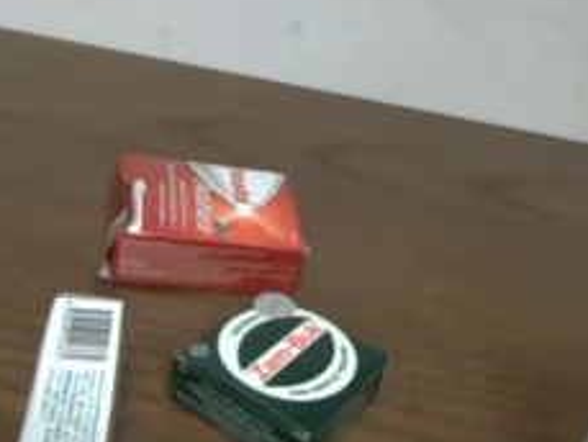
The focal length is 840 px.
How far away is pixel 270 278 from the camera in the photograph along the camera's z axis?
397 mm

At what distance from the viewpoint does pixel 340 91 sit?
616 millimetres

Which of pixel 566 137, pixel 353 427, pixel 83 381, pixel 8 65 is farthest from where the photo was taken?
pixel 566 137

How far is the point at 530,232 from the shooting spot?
0.50 metres

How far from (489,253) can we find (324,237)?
98 mm

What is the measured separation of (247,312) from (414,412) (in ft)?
0.28

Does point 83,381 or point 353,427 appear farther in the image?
point 353,427

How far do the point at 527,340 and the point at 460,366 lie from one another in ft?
0.16

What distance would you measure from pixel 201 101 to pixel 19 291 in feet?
0.74

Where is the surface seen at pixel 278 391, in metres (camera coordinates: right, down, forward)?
(-0.005, 0.064, 0.316)

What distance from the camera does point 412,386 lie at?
0.37 metres

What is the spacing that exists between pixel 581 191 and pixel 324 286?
240 mm

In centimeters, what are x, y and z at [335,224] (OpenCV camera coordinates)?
(2.4, 0.2, 47.0)

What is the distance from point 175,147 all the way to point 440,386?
226 mm

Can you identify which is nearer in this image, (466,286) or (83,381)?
(83,381)

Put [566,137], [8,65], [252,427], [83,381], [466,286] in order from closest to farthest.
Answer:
[83,381]
[252,427]
[466,286]
[8,65]
[566,137]

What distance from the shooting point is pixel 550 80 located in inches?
23.84

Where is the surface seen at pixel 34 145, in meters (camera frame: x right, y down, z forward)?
(-0.143, -0.042, 0.478)

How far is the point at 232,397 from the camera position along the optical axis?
0.32 metres

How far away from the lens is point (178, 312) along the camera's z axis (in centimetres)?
38.2

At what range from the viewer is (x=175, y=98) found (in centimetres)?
56.0

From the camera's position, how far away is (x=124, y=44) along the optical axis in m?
0.60
